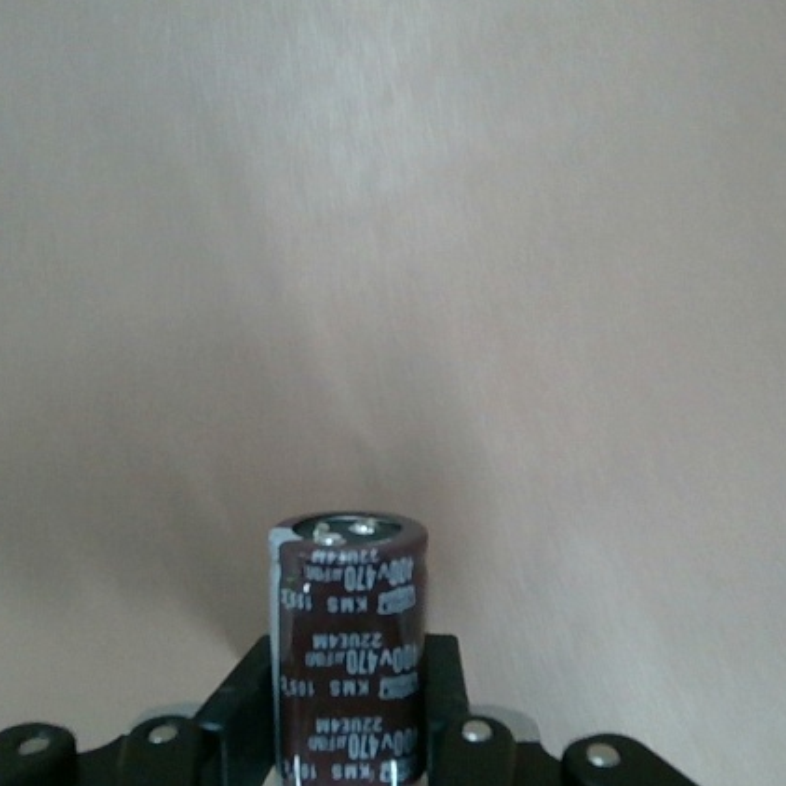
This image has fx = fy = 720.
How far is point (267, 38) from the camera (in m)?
0.161
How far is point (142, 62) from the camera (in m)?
0.161
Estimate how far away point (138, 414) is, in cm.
16.7
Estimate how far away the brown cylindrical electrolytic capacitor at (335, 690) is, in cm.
12.6
